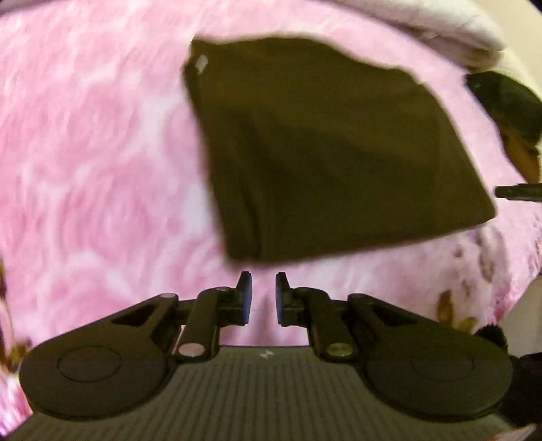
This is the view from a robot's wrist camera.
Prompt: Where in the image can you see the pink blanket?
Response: (95, 163)

